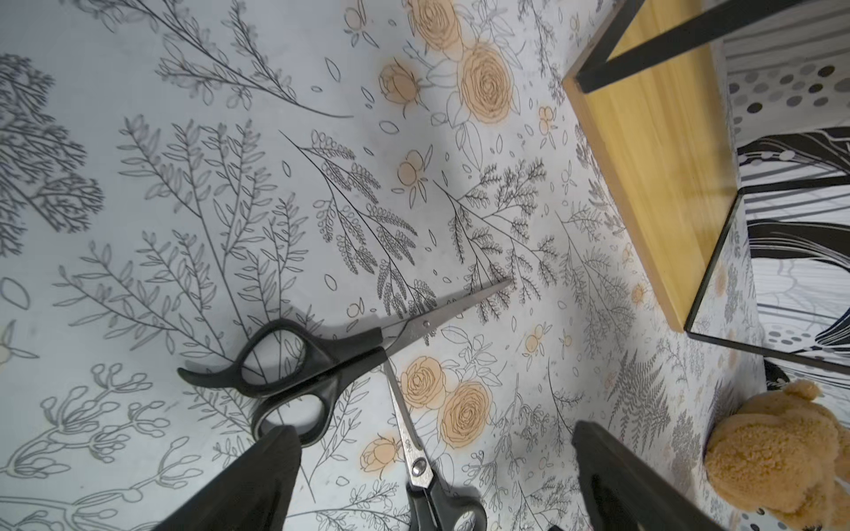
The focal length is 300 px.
How far is the cloth located at (320, 163) from the tool's pointing line, up or down, in the wrist camera image? Roughly is fine.
up 7cm

Left of the end effector or right of it, where's the cloth located at (320, 163)?
left

Compute the distance along the gripper's forward axis from the finger tips to the cloth located at (320, 163). Roughly is fine.
about 7cm

